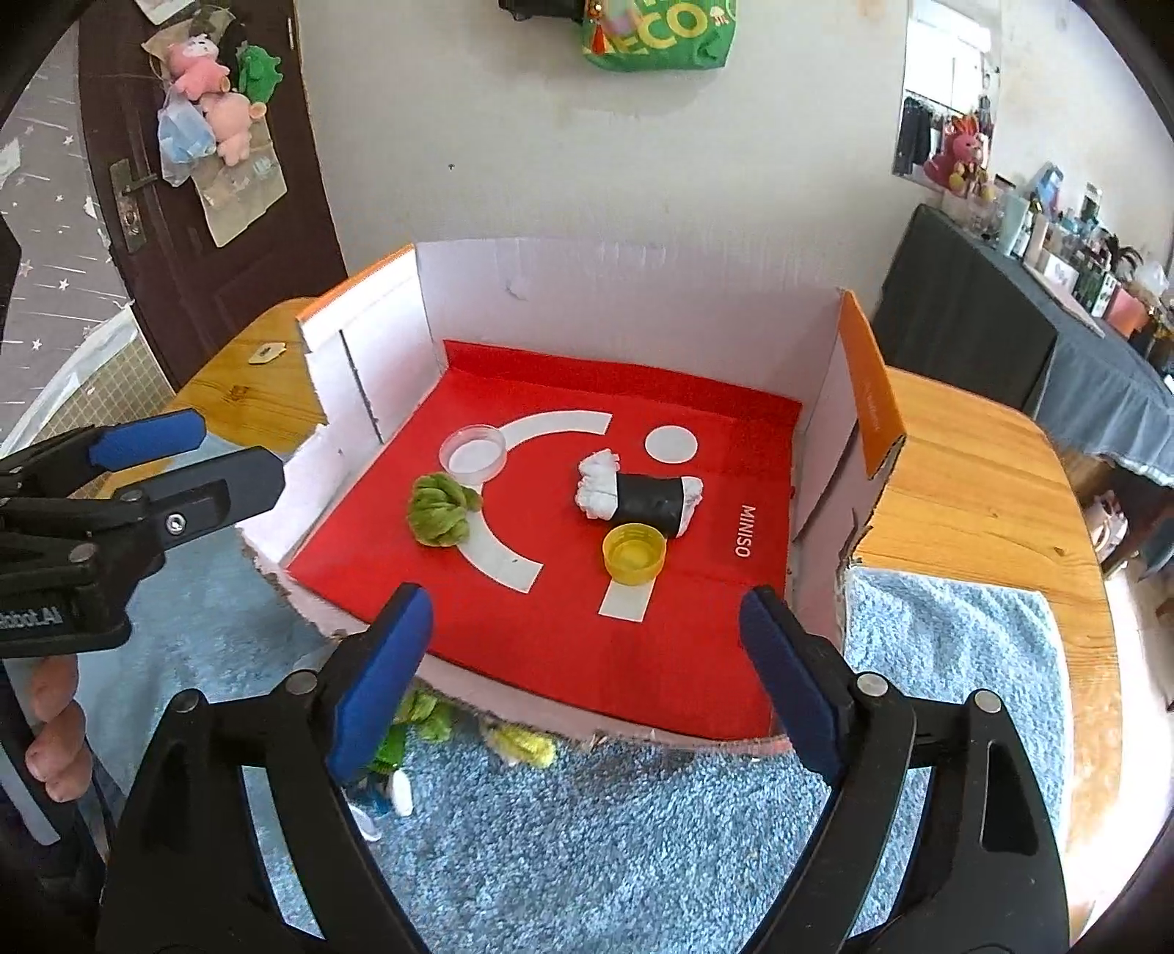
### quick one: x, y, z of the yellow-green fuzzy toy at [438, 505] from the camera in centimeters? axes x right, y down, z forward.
-7.3, 1.8, 22.1

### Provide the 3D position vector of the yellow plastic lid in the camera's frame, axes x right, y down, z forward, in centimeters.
2.5, 4.0, 22.3

